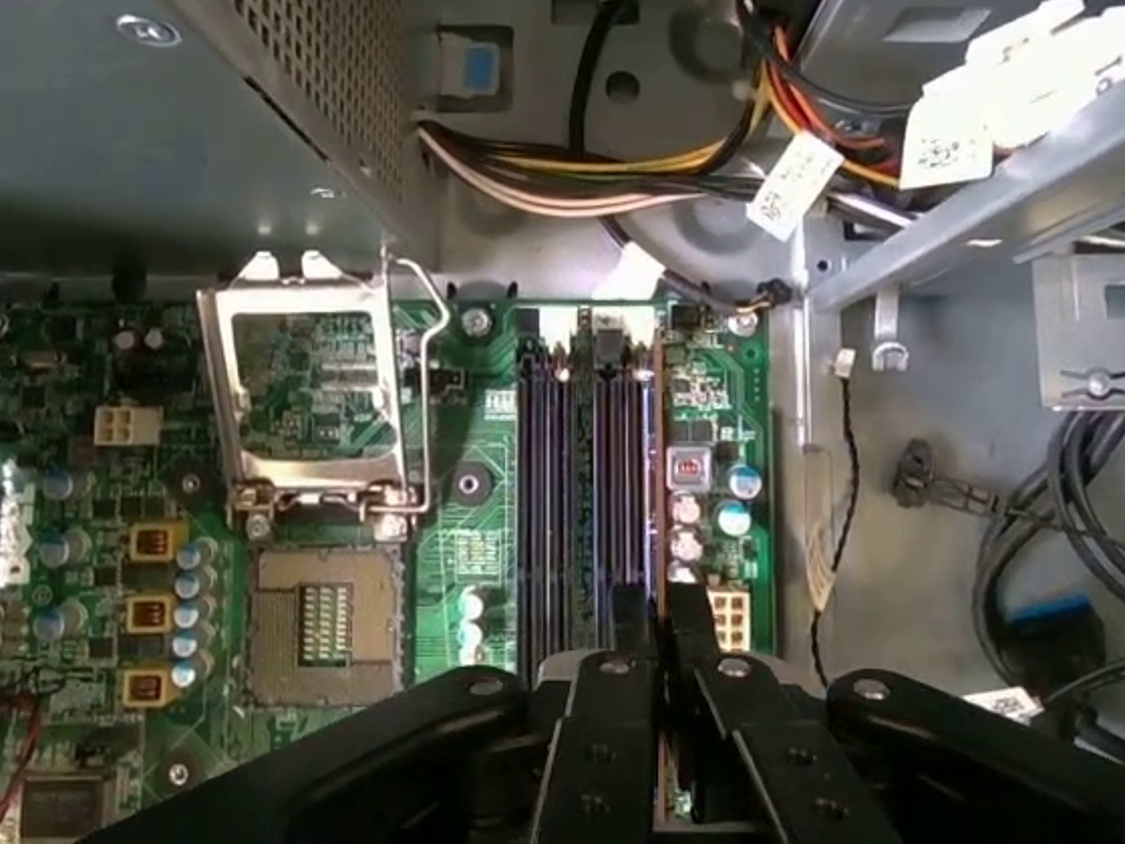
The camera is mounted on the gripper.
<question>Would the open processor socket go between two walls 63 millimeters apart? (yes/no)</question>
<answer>yes</answer>
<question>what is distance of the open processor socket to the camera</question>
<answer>roughly 209 millimeters</answer>
